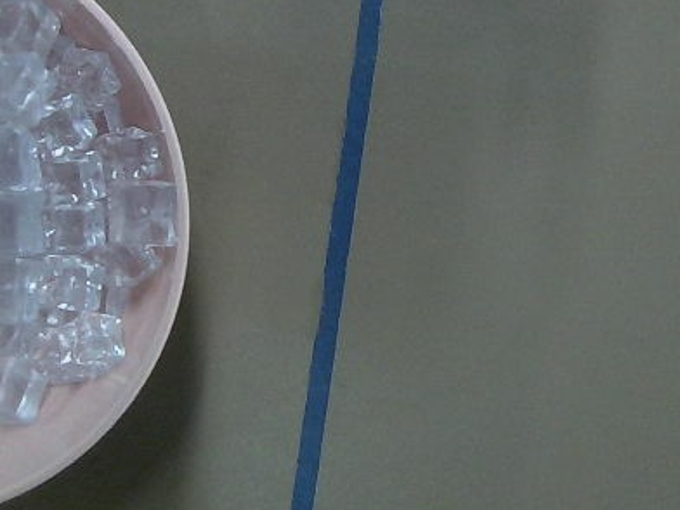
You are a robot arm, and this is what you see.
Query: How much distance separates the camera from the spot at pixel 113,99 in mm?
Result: 304 millimetres.
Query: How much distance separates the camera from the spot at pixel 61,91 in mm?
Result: 299 millimetres.
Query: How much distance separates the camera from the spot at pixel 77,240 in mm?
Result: 308 millimetres.
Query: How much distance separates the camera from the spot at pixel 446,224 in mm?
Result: 363 millimetres.
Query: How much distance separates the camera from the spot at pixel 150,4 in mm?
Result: 348 millimetres.
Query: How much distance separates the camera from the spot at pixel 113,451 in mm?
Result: 373 millimetres.
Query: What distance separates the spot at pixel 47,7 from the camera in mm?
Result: 286 millimetres.
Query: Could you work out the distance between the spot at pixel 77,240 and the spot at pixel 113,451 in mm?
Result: 115 millimetres.
